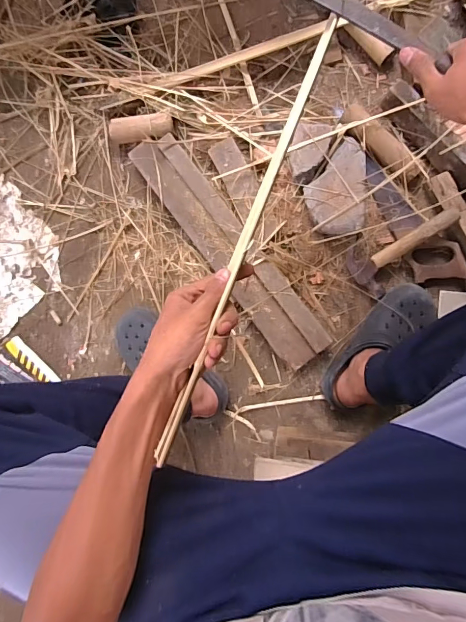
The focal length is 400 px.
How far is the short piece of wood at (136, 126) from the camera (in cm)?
86.1
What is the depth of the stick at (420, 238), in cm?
74.9
